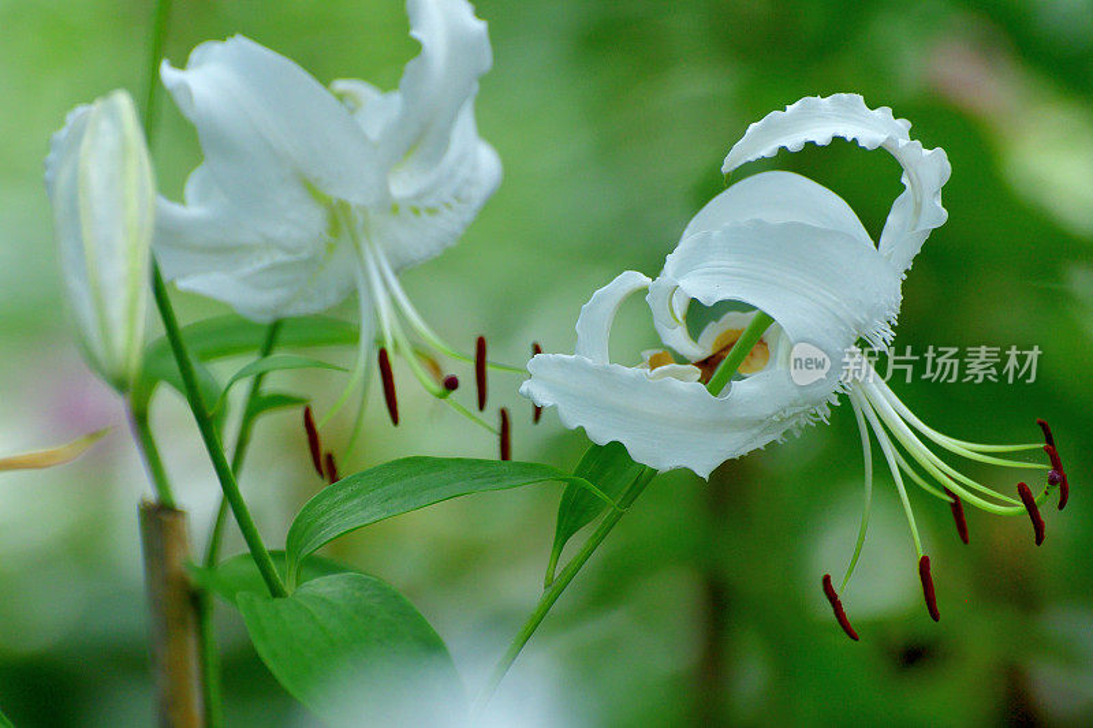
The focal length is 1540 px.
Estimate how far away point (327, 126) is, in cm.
51.9
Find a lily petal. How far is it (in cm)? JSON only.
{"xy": [671, 411], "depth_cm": 43.8}
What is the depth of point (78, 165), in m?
0.372
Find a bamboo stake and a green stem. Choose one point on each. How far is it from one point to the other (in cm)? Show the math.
Bamboo stake: pixel (171, 616), depth ≈ 41.9 cm
Green stem: pixel (614, 516), depth ≈ 42.3 cm
Gap in the image plane ≈ 12.3 cm
Depth gap = 42.3 - 41.9 = 0.4 cm
Straight-line distance = √(gap in the image plane² + depth gap²) = √(12.3² + 0.4²) = 12.3 cm
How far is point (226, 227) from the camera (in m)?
0.533
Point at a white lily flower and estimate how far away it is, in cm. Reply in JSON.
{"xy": [808, 312], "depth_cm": 43.8}
